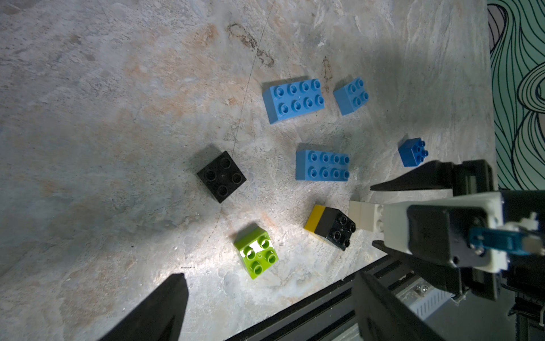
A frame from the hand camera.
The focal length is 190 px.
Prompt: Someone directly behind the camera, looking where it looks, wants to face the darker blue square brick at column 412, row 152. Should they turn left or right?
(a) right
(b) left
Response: (a) right

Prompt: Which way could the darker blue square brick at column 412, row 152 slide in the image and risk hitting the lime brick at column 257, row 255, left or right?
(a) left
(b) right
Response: (a) left

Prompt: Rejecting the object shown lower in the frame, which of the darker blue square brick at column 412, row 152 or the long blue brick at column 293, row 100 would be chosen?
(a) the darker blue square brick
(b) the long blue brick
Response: (b) the long blue brick

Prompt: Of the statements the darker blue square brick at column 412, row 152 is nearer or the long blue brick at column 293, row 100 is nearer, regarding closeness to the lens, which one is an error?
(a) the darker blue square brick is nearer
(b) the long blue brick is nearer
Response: (a) the darker blue square brick is nearer

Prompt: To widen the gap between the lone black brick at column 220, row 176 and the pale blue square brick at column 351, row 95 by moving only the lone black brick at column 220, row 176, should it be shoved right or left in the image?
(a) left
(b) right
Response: (a) left

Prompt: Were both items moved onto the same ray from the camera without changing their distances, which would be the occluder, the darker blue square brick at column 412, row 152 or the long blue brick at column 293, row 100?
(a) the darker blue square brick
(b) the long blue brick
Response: (b) the long blue brick

